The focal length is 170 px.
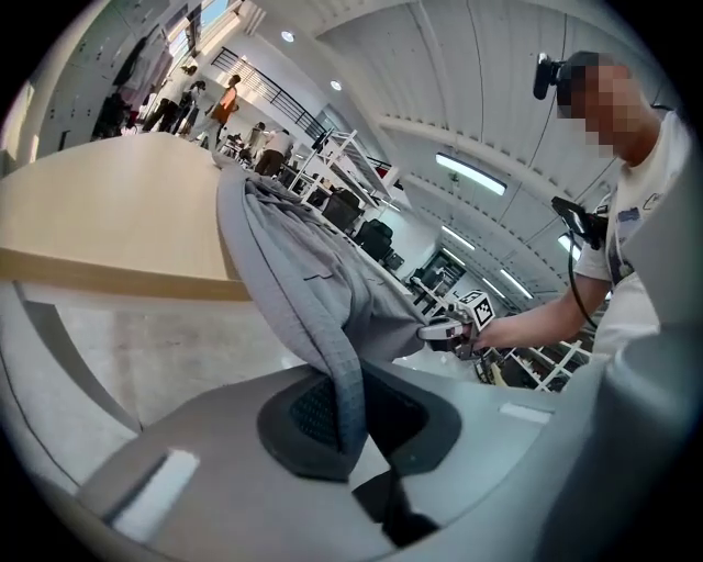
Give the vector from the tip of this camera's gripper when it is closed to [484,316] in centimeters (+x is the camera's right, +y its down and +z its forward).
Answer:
(30.8, 3.4, 20.8)

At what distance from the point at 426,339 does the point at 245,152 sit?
13.597 ft

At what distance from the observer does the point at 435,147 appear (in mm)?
2296

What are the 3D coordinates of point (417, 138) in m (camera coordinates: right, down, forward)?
(1.265, -2.579, 2.374)

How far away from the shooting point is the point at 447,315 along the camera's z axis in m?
0.394

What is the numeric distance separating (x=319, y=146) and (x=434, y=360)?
160.52 inches

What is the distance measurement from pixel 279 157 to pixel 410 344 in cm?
310.5

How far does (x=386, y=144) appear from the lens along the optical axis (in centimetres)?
296.7

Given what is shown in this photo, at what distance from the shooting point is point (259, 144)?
254.1 centimetres

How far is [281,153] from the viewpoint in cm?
218.8

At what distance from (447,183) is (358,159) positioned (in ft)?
7.001

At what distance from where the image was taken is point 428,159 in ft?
9.191

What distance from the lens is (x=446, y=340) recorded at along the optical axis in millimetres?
365

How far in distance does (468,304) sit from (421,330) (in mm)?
130

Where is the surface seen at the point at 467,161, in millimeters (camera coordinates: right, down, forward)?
(1954, -1941, 2052)

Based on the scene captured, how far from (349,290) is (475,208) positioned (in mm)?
4409

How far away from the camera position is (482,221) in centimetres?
307.1

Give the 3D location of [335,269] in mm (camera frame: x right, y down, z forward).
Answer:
(-20, -15, 248)

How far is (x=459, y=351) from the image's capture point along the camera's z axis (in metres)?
0.342
